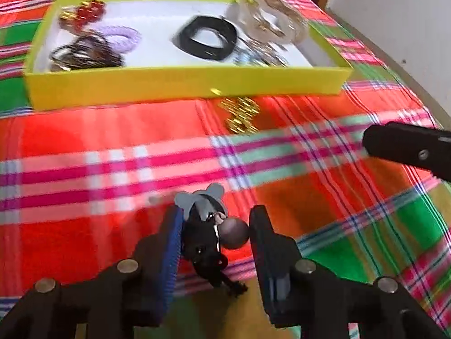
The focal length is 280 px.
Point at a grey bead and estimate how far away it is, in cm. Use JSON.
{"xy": [234, 233], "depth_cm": 11.3}
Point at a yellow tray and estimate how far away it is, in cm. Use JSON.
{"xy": [185, 87], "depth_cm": 20.0}
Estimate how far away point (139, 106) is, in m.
0.195
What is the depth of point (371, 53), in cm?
36.9
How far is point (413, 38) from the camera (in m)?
1.376
